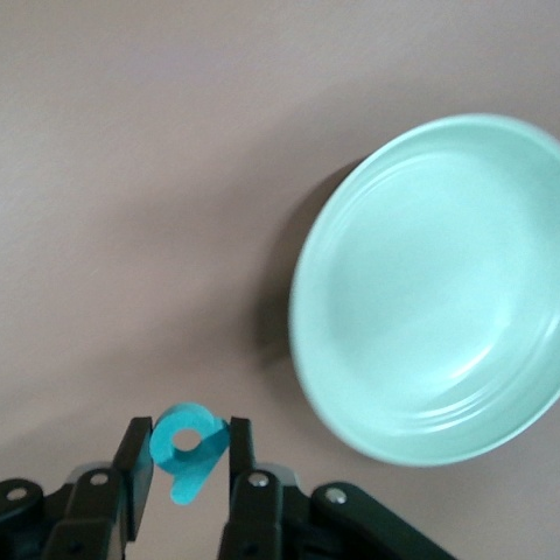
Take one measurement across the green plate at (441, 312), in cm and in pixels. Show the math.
Physical span: about 19.9 cm
Opposite edges: (441, 119), (441, 463)
Span in pixels = 463 - 119 = 344 px
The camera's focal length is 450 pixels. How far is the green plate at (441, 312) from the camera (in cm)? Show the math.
Distance = focal length * physical span / span in pixels = 450 * 19.9 / 344 = 26.0 cm
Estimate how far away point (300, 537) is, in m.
0.10
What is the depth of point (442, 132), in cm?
23.6
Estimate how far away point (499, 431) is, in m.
0.28
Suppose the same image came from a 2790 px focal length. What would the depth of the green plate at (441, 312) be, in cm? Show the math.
Distance = focal length * physical span / span in pixels = 2790 * 19.9 / 344 = 161.4 cm
